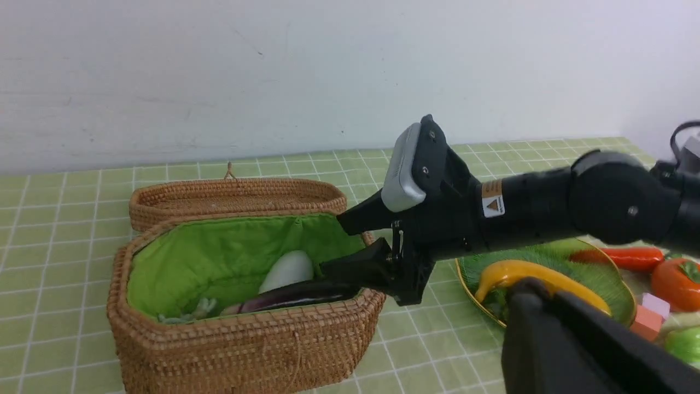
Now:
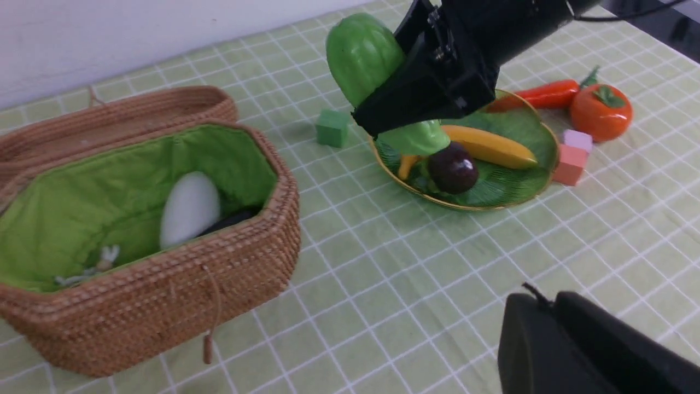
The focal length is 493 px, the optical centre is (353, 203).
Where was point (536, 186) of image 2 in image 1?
hidden
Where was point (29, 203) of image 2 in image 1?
[166, 245]
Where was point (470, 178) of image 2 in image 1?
hidden
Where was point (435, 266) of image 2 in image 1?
[494, 390]
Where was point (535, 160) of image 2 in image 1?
[610, 313]
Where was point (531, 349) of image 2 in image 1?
on the gripper
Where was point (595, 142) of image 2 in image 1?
[672, 311]
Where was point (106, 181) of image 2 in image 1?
[227, 241]
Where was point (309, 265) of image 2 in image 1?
[375, 360]
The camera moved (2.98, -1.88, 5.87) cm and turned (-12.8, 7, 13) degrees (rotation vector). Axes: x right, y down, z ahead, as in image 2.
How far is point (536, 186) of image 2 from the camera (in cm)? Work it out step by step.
Match in image 1: hidden, so can't triangulate
Depth by eye ≈ 61.5 cm
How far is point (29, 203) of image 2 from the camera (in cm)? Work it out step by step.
Match in image 1: (166, 245)
Lens distortion: small
With the camera's turn undone = (166, 245) rotated by (12.8, -7, -13) degrees = (97, 185)
Shift in x = 97 - 29 = 68 px
Pixels from centre = 97 - 353 = -256 px
Depth = (focal length × move right - pixels from centre × move ahead) / shift = (493 × 2.98 - (-256) × 5.87) / 68 = (1469.14 - (-1502.72)) / 68 = 2971.86 / 68 = 43.7 cm
